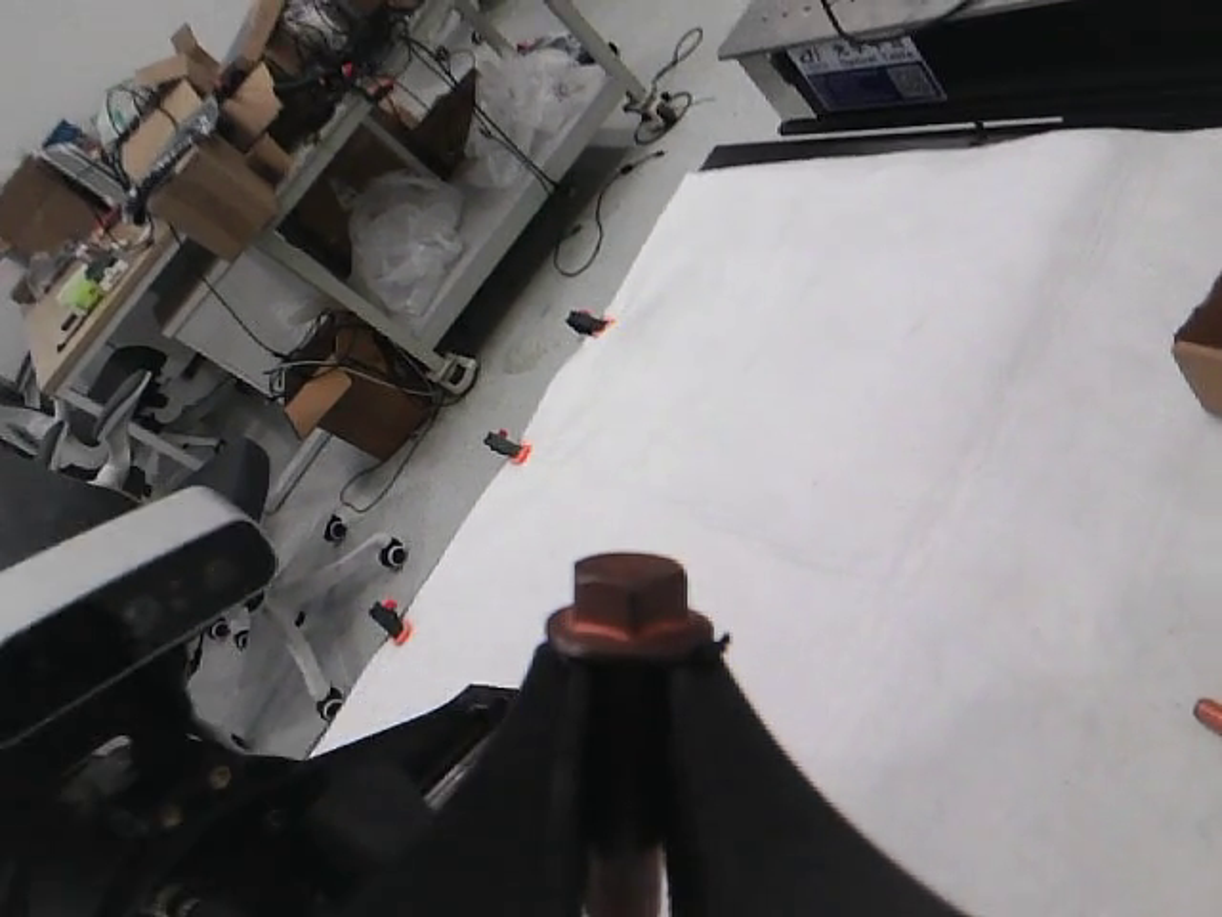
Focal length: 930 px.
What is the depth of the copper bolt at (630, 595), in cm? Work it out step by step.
Real span ≈ 1.2 cm
Edge pixels: (630, 554), (630, 658)
Span in the image = 658 − 554 = 104 px
Distance from the camera = focal length × real span ÷ span in the image = 930 × 1.2 ÷ 104 = 10.7 cm
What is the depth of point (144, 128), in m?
2.272
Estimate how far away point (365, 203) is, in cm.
243.8
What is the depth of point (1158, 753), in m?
0.355
